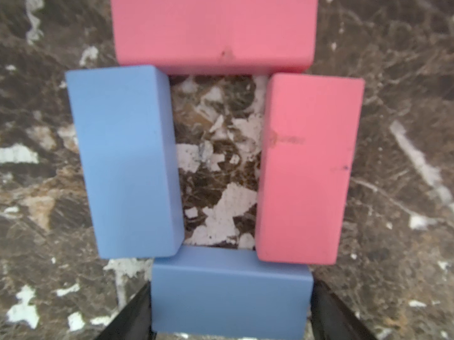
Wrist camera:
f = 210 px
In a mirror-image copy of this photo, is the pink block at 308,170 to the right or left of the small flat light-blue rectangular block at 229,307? Left
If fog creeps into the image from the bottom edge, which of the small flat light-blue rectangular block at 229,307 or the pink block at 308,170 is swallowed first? The small flat light-blue rectangular block
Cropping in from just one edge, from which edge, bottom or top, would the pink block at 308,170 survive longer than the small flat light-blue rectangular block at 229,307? Bottom
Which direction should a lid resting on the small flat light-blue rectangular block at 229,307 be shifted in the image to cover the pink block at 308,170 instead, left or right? Right
